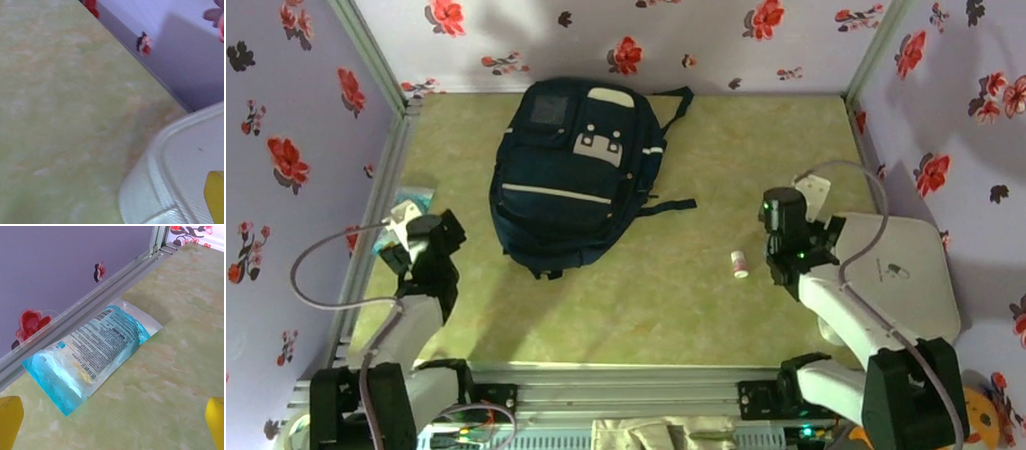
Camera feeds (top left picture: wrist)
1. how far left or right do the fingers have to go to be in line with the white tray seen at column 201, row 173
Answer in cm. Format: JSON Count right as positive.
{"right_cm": 8}
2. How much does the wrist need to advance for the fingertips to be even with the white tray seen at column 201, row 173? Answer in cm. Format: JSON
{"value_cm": 5}
